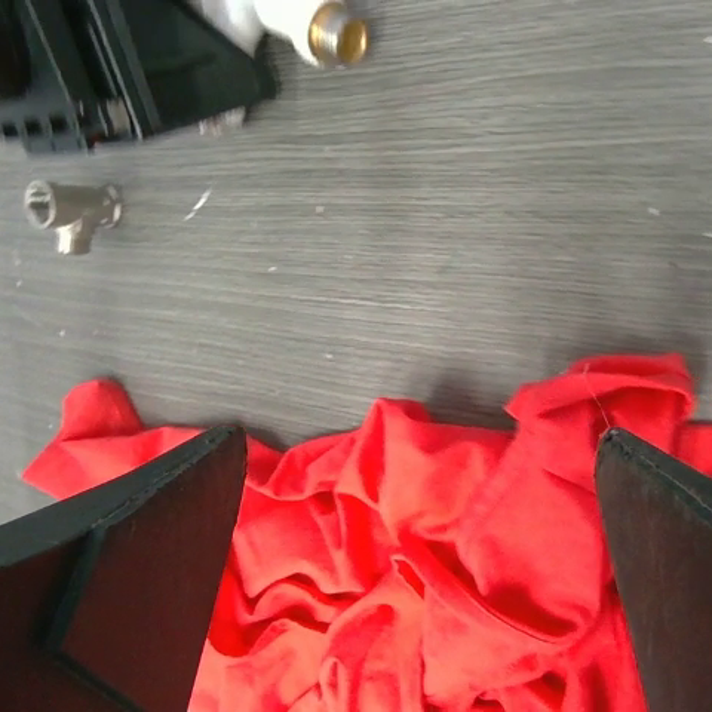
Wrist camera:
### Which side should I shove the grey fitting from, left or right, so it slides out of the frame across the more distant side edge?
left

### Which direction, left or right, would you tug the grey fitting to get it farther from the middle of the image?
left

